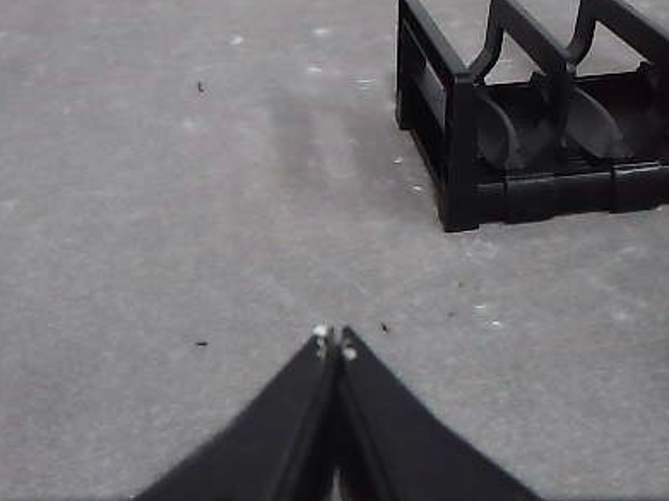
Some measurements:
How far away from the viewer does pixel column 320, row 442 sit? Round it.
11 cm
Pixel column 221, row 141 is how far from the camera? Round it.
44 cm
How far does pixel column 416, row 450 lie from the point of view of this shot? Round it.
9 cm
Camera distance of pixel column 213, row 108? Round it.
48 cm
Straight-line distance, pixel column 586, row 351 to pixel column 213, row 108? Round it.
28 cm
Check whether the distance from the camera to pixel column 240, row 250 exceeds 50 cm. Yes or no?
no
